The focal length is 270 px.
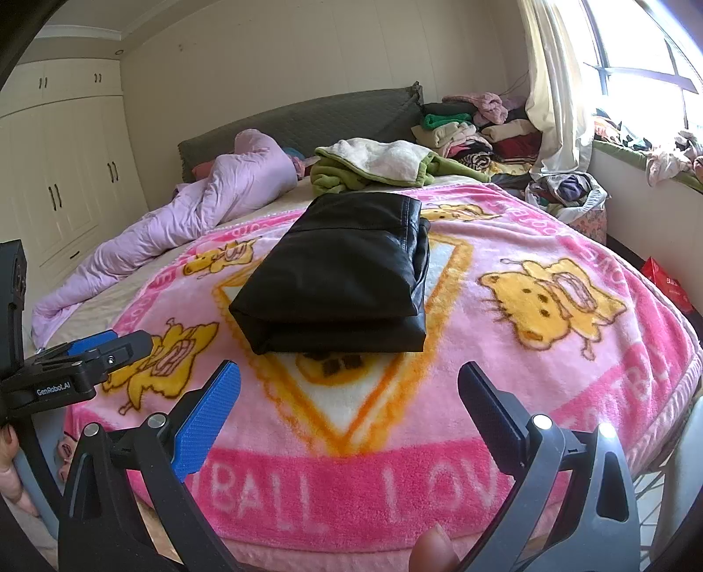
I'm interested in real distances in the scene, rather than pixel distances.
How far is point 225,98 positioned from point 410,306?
8.609ft

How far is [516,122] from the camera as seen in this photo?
52.48 inches

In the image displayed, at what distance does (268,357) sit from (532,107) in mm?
2124

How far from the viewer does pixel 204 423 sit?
0.247 ft

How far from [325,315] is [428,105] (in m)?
1.88

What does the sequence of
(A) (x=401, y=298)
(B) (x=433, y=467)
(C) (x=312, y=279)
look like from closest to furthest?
(B) (x=433, y=467)
(A) (x=401, y=298)
(C) (x=312, y=279)

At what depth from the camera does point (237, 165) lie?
3.348 feet

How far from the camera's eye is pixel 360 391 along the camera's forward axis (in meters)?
0.24

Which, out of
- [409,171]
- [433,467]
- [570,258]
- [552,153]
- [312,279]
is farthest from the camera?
[552,153]

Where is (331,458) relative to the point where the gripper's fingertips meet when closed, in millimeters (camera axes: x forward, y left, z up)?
(58, 16, -101)

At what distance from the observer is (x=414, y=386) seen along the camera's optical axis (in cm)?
23.3

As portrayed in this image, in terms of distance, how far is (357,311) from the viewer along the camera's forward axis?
0.24 m

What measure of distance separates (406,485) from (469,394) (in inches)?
4.87

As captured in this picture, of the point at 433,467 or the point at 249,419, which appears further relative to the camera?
the point at 249,419

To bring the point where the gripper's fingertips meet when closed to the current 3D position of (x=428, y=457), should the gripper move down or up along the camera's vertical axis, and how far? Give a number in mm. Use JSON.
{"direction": "down", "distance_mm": 96}

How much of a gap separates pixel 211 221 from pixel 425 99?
208.9cm

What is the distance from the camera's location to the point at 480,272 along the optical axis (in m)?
0.37

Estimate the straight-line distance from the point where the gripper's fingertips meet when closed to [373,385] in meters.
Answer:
0.13

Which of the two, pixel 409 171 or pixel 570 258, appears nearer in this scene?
pixel 570 258

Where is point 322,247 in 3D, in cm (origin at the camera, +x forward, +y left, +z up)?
(30.3, 3.1, 4.6)

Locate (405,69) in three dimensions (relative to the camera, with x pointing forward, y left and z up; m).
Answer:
(1.740, -0.492, 1.907)

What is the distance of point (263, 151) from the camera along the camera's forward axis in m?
1.14

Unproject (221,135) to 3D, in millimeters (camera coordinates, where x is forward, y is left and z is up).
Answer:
(1870, 1103, 1316)

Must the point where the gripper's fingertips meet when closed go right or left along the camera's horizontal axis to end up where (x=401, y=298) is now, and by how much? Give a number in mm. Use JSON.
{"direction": "right", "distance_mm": 42}

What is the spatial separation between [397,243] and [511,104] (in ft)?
6.39

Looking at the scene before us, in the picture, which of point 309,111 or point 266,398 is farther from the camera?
point 309,111

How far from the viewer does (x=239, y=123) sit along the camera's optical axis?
186.2 cm
